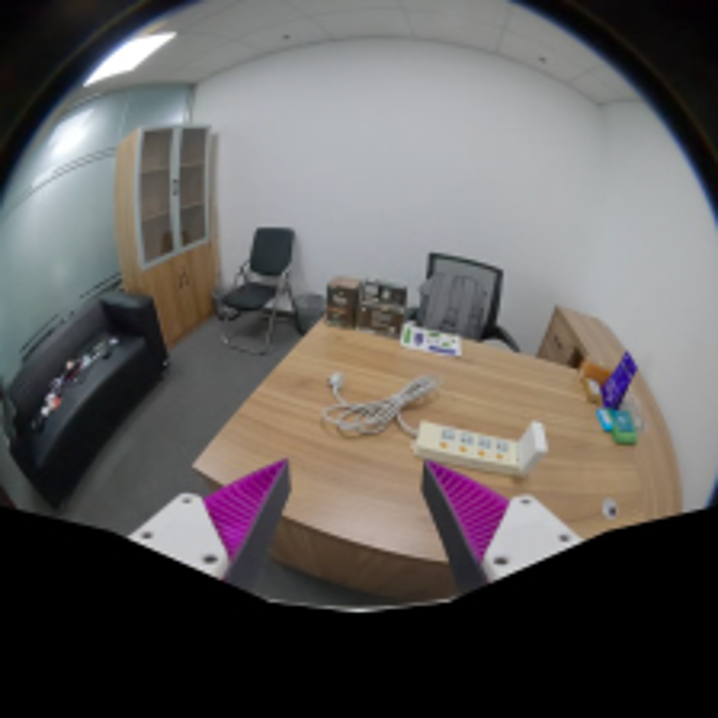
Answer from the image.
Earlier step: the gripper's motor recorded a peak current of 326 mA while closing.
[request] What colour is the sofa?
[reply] Black
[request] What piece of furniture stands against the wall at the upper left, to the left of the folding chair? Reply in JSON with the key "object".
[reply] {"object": "cabinet with glass doors"}
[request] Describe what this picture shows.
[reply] A two-fingered gripper faces a desk with a corded power strip on it, in an office with chairs, a sofa and a tall cabinet.
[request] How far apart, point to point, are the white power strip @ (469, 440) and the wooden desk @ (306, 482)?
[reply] 33.2 cm
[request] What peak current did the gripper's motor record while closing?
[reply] The gripper's motor recorded a peak current of 326 mA.
